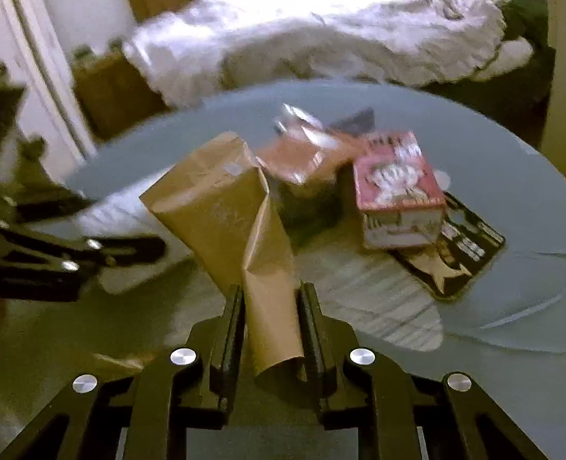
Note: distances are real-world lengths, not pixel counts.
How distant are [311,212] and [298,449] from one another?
13.8 centimetres

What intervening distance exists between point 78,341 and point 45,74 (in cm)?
152.1

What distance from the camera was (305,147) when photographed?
0.646 feet

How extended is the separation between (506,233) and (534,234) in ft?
0.074

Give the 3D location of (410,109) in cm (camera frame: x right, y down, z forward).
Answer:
(12.8, -11.8, 28.6)

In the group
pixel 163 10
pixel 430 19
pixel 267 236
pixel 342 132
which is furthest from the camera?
pixel 163 10

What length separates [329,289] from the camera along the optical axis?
0.574 ft

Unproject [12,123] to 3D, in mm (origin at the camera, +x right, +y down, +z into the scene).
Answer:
(-174, -68, 143)

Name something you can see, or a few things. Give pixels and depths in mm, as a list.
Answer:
- striped sheet [379, 310]: 160 mm
- black wrapper [467, 253]: 169 mm
- red box [400, 186]: 169 mm
- brown paper bag [234, 212]: 136 mm

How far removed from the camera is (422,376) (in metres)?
0.130

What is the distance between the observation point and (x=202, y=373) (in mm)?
74

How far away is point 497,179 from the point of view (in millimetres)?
201

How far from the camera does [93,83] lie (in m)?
1.571

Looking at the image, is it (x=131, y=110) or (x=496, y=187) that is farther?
(x=131, y=110)

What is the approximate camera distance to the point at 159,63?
4.604 feet

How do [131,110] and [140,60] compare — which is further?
[131,110]

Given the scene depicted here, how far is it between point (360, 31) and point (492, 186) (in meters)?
1.053

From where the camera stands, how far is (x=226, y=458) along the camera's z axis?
0.119 m
